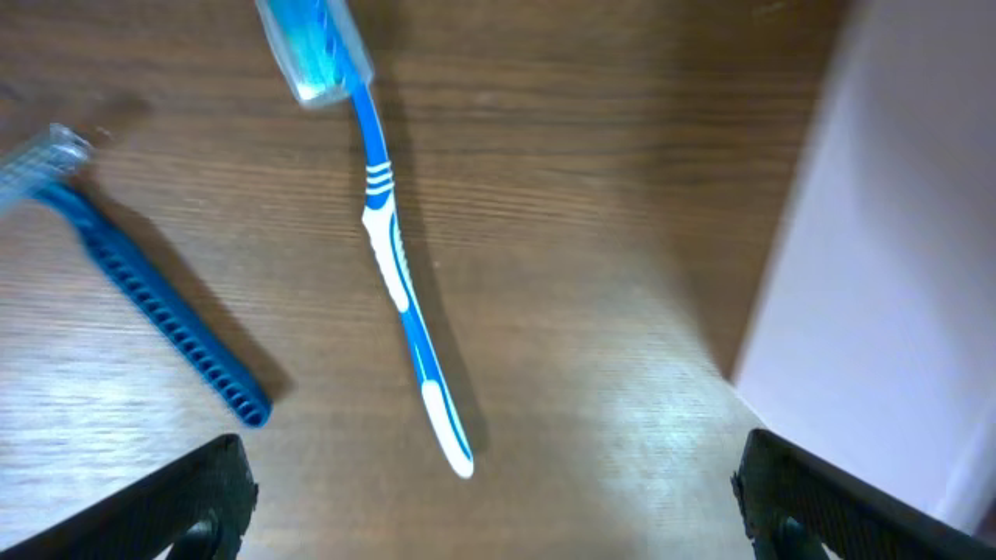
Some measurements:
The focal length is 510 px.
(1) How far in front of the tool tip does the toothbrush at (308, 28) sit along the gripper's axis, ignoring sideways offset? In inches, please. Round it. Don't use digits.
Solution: Four inches
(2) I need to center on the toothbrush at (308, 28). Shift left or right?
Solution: Left
